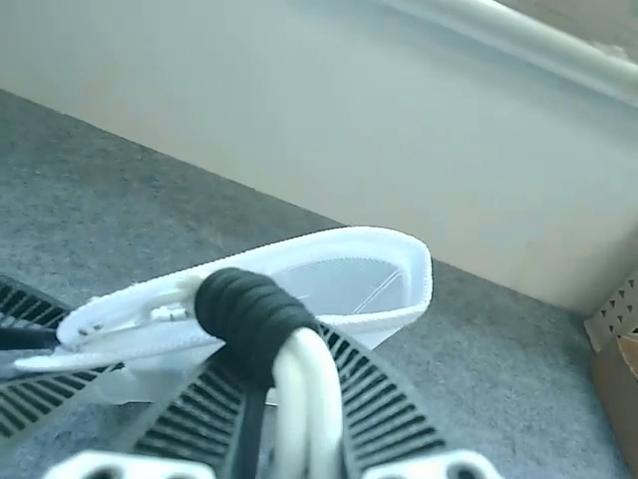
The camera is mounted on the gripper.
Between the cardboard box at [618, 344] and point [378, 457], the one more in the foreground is point [378, 457].
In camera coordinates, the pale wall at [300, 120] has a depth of 488 mm.
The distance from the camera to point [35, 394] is 129 mm.
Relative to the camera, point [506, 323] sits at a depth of 490 mm.
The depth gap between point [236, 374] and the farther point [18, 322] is 40 mm.
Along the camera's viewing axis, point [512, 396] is 405 mm out.
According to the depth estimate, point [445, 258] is 553 mm from the camera.
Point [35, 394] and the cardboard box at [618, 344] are 502 mm apart.
